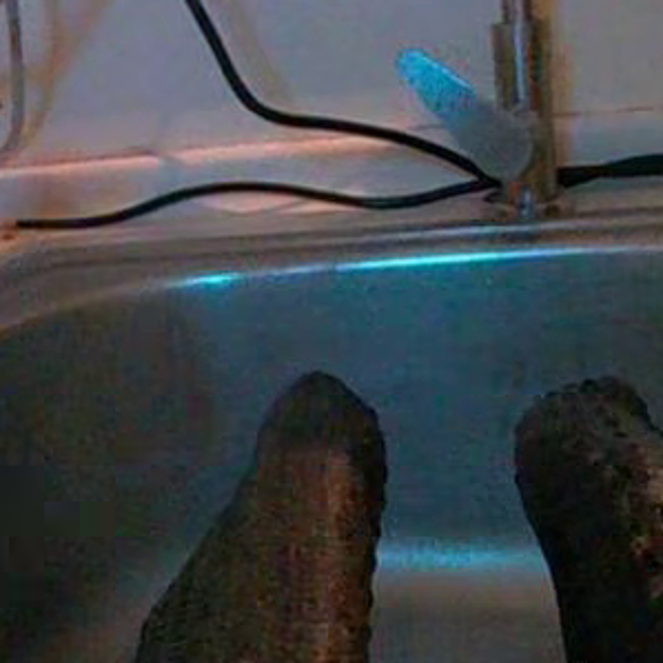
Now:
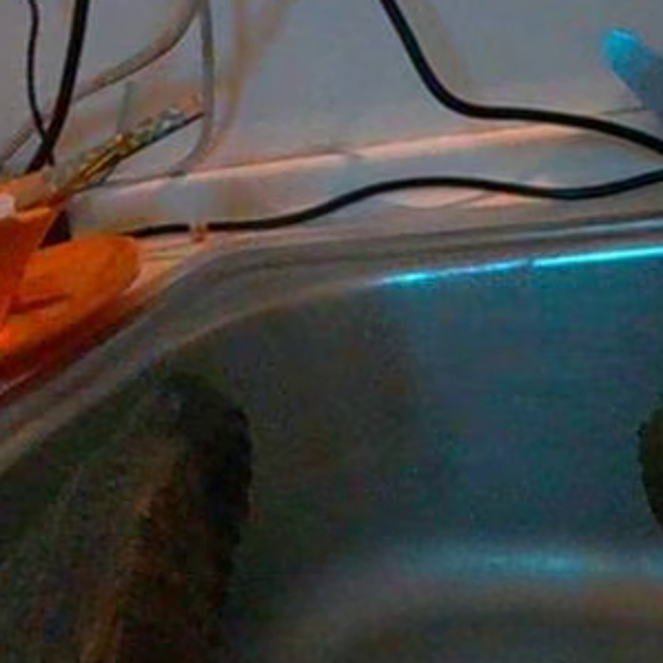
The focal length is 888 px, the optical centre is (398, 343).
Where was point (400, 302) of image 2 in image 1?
[217, 302]
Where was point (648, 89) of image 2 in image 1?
[443, 107]
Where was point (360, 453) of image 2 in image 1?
[166, 453]
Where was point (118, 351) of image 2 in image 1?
out of view
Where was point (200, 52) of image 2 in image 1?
[8, 43]
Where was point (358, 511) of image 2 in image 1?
[163, 510]
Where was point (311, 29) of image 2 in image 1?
[125, 30]
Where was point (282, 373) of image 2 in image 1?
[85, 372]
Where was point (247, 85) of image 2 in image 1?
[58, 81]
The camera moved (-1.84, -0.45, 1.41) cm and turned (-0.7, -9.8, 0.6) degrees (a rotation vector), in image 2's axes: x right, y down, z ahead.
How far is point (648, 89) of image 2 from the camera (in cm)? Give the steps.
Same point in image 1: (443, 107)
Lens distortion: small
Corrected for the turn = (443, 107) rotated by (0.7, 9.8, -0.6) degrees = (596, 88)
Disparity in x = 596 - 648 = -52 px
Pixels from centre = 596 - 398 = 198 px
Depth = (focal length × move right - pixels from centre × move ahead) / disparity = (888 × (-1.84) - 198 × 1.41) / (-52) = (-1633.92 - 279.18) / (-52) = -1913.1 / (-52) = 36.8 cm
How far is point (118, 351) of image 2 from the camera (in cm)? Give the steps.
Same point in image 1: out of view, so can't triangulate
Depth ≈ 36.9 cm
